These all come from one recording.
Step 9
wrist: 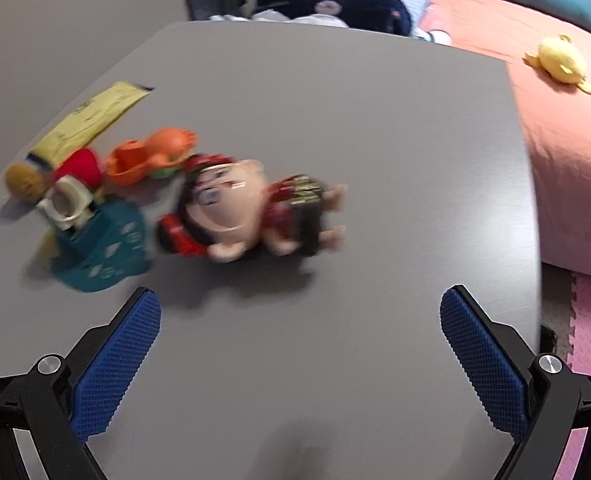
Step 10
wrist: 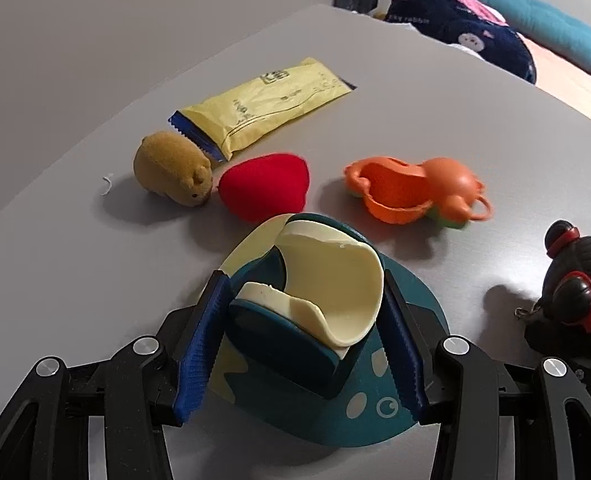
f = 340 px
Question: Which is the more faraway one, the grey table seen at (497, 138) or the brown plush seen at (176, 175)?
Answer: The grey table.

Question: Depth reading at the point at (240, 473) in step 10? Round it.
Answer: 11 cm.

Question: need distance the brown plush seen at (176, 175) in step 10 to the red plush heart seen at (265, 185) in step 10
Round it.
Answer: 4 cm.

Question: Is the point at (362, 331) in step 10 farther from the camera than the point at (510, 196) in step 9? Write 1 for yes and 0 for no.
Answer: 0

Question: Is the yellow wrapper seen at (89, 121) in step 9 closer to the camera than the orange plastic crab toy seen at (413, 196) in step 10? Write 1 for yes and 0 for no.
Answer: 0

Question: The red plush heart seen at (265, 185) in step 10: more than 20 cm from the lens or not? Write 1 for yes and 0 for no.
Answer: 0

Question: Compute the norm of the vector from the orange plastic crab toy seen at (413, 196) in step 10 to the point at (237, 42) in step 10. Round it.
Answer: 25 cm.

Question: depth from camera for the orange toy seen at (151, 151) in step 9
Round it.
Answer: 23 cm.

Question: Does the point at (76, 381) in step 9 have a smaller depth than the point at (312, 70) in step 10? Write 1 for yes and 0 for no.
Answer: 1

